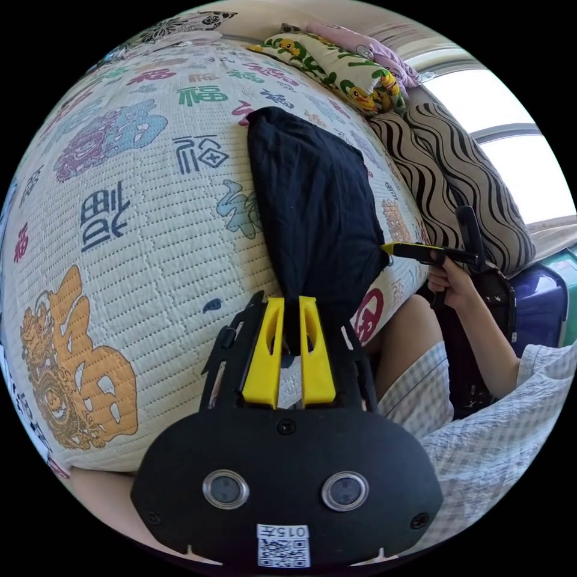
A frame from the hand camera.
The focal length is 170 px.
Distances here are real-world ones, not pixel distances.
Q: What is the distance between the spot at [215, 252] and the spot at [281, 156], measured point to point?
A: Around 14.0 centimeters
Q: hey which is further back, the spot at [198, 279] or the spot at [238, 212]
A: The spot at [238, 212]
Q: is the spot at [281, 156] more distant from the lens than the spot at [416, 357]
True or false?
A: False
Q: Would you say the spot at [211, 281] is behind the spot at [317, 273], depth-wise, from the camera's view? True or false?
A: False
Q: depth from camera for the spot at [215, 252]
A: Around 14.4 centimeters
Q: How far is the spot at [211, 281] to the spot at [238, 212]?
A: Around 7.7 centimeters
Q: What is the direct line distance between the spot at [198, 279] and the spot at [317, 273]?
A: Around 12.5 centimeters
